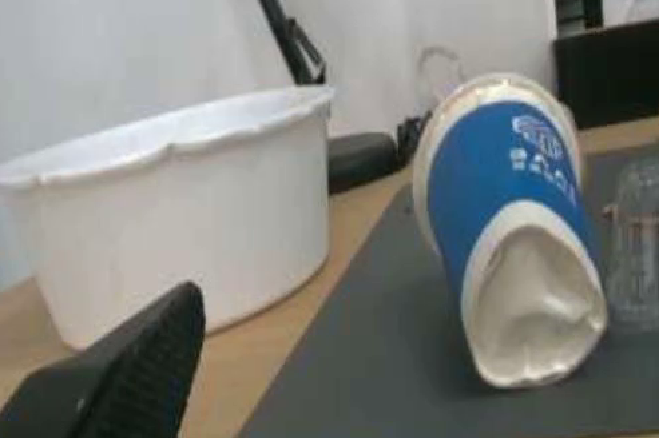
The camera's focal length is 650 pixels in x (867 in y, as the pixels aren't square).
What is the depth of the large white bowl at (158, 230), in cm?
39.6
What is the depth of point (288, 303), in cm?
42.7
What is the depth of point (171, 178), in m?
0.360
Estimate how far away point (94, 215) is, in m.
0.362
